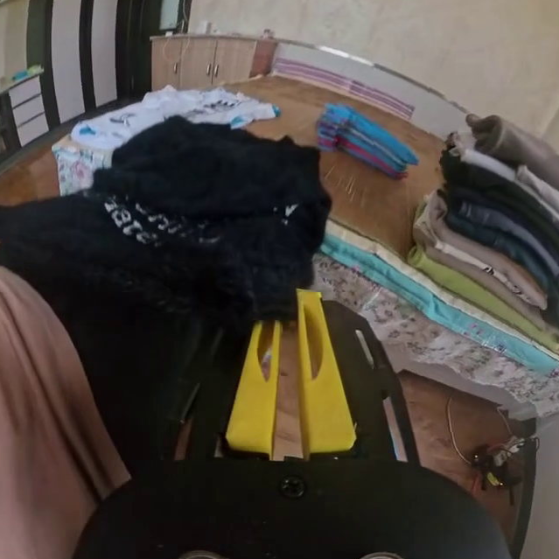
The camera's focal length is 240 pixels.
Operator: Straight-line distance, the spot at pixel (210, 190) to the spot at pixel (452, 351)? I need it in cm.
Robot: Around 85.9 cm, point to point.
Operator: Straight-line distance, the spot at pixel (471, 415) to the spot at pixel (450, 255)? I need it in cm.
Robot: Around 111.4 cm, point to point.
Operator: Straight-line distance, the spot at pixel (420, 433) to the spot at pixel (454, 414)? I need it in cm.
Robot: Around 28.2 cm, point to point.
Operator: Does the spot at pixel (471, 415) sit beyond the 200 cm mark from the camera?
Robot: no
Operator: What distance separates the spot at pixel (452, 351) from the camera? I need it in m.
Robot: It's about 0.663 m away.
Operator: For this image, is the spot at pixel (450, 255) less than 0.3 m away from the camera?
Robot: no
